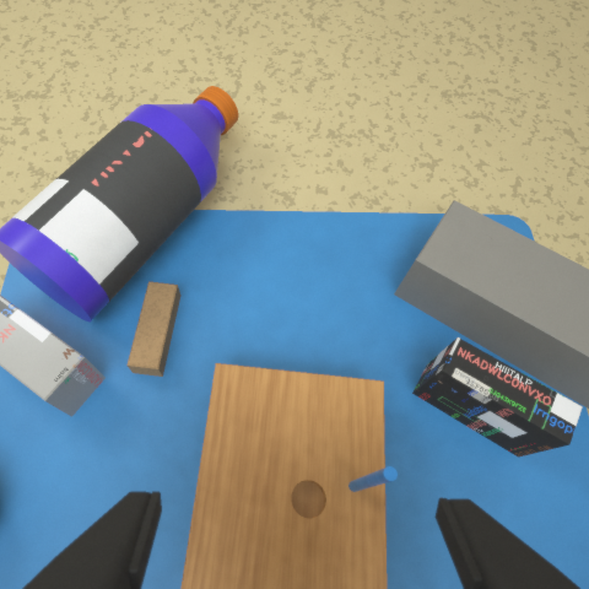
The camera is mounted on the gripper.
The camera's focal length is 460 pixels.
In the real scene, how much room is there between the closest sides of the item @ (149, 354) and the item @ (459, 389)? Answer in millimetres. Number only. 146
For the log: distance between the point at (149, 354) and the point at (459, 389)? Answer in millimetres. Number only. 166
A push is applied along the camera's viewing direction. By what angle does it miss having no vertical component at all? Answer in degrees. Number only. 63
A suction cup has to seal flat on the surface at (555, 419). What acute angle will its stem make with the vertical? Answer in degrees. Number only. 0
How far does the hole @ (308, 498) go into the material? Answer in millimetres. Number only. 7
